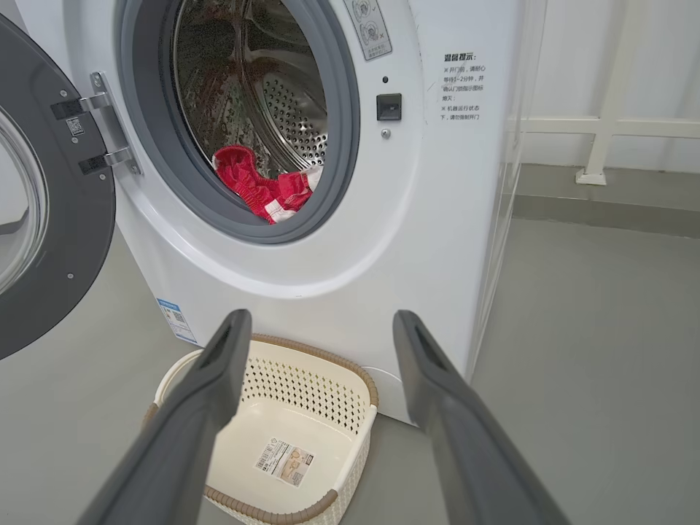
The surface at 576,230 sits 100.9 centimeters from the camera.
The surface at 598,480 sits 47.3 centimeters from the camera.
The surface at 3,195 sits 39.9 centimeters from the camera.
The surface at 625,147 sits 113.3 centimeters from the camera.
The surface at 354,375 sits 48.7 centimeters from the camera.
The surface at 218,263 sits 54.3 centimeters from the camera.
